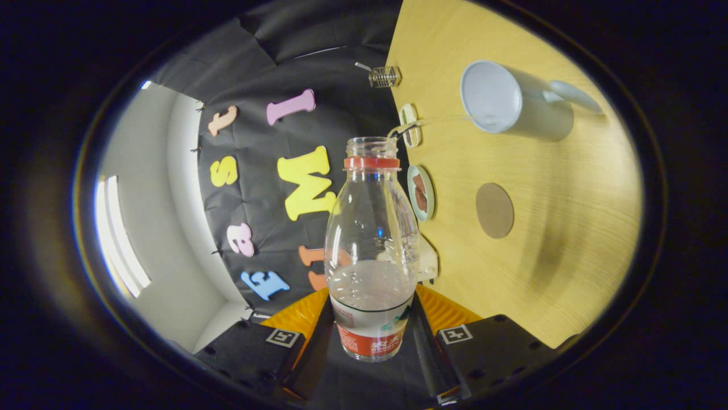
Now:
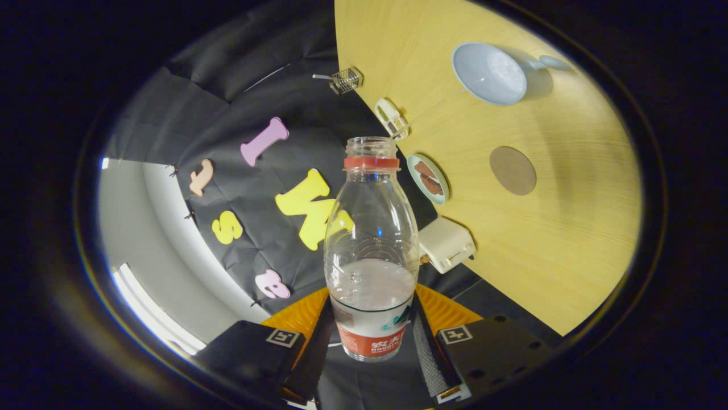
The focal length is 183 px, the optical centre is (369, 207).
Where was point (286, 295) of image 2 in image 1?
[250, 253]
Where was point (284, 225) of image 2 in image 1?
[275, 187]
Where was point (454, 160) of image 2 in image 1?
[446, 181]
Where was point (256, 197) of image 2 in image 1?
[261, 153]
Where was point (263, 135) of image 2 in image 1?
[292, 102]
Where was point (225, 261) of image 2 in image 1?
[208, 201]
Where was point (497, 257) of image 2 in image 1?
[449, 288]
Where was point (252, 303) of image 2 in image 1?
[214, 251]
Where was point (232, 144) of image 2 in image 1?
[262, 101]
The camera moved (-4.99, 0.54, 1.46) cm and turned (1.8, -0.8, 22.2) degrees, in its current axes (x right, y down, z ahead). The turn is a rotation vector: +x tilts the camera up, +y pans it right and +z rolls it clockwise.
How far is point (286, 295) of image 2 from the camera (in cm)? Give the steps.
Same point in image 1: (250, 253)
Lens distortion: too large to triangulate
Depth by eye ≈ 83.0 cm
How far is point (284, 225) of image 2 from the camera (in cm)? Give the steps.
Same point in image 1: (275, 187)
Lens distortion: too large to triangulate
Depth by eye ≈ 80.0 cm
